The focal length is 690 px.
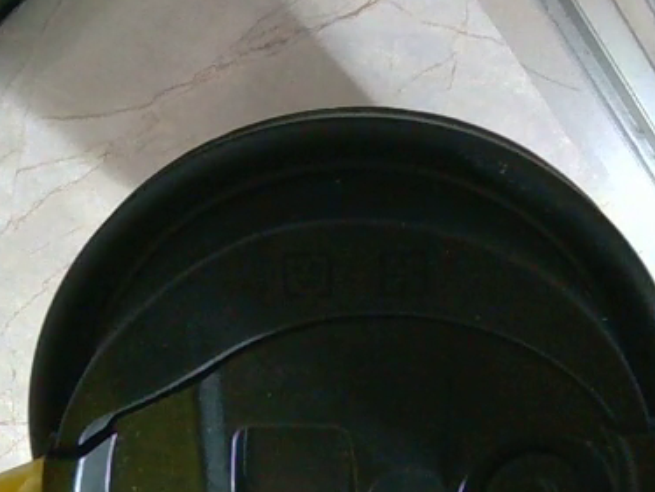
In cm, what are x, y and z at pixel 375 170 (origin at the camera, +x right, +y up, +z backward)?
(0.6, 0.9, -8.5)

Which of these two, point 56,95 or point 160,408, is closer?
point 160,408

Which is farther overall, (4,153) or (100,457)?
(4,153)

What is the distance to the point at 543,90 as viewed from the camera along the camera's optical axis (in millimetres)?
194

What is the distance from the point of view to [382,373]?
7.8 centimetres

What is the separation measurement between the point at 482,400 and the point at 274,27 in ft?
0.439

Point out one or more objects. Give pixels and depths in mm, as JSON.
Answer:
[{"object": "black lid", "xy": [356, 344], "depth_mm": 77}]

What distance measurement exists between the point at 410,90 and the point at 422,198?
0.380 feet

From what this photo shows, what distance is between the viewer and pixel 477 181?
0.086 m

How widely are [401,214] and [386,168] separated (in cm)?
1.1

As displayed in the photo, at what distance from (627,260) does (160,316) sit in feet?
0.193

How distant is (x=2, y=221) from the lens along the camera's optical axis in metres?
0.196

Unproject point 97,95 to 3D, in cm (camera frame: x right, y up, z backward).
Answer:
(-6.2, 4.1, -18.7)

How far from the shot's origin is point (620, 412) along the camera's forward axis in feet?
0.255

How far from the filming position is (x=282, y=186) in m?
0.084

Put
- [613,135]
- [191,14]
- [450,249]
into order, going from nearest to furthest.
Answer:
[450,249], [191,14], [613,135]

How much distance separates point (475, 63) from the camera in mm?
188

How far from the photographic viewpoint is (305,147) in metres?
0.085
